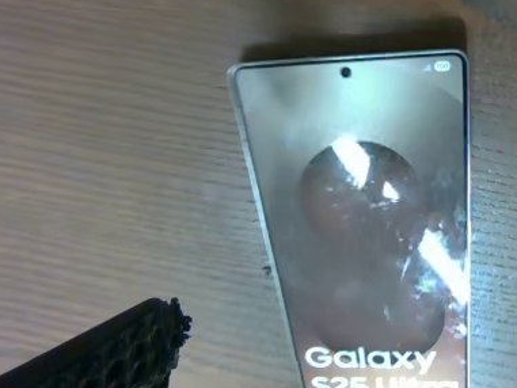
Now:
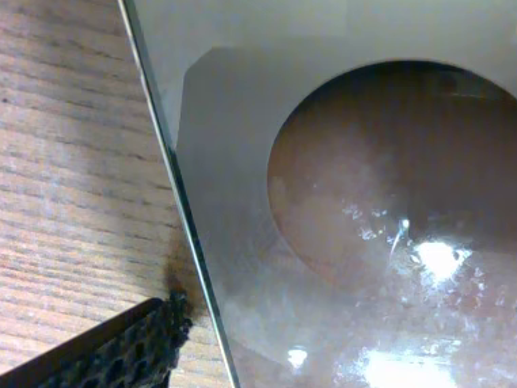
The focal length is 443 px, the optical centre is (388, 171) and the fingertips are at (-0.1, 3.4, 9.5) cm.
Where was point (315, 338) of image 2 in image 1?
[325, 275]
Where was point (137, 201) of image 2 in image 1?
[241, 209]
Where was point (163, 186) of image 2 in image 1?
[251, 201]
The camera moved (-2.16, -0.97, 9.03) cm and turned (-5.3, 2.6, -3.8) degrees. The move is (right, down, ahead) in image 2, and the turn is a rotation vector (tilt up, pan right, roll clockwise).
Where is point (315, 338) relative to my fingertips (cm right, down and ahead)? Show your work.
Match in image 1: (325, 275)
Lens distortion: small
With the camera's turn undone = (325, 275) rotated by (5.3, -2.6, 3.8) degrees = (300, 228)
Shift in y = 228 - 338 = -110 px
Pixels from centre = 228 - 171 = 57 px
Depth = (focal length * move down - pixels from centre * move ahead) / shift = (443 * (-0.97) - 57 * 9.03) / (-110) = (-429.71 - 514.71) / (-110) = -944.42 / (-110) = 8.6 cm
Right of the camera = (x - centre x) * depth / focal length = (315 - 388) * 8.6 / 443 = -1.4 cm
Down from the camera = (y - centre y) * depth / focal length = (338 - 171) * 8.6 / 443 = 3.2 cm
Offset = (right, down, depth) - fingertips = (-1.4, 3.2, 8.6) - (-0.1, 3.4, 9.5) = (-1.3, -0.2, -0.9) cm
If I closed now, would that point be between the fingertips? yes
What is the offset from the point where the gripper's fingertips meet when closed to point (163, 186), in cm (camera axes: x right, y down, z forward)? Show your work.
Match in image 1: (251, 201)
Lens distortion: small
With the camera's turn undone = (251, 201) rotated by (5.3, -2.6, 3.8) degrees = (228, 150)
Shift in x = 228 - 163 = 65 px
Pixels from centre = 228 - 388 = -160 px
Depth = (focal length * move right - pixels from centre * move ahead) / shift = (443 * (-2.16) - (-160) * 9.03) / 65 = (-956.88 - (-1444.8)) / 65 = 487.92 / 65 = 7.5 cm
Right of the camera = (x - centre x) * depth / focal length = (163 - 388) * 7.5 / 443 = -3.8 cm
Down from the camera = (y - centre y) * depth / focal length = (186 - 171) * 7.5 / 443 = 0.3 cm
Offset = (right, down, depth) - fingertips = (-3.8, 0.3, 7.5) - (-0.1, 3.4, 9.5) = (-3.7, -3.1, -2.0) cm
If I closed now, would that point be between the fingertips? no
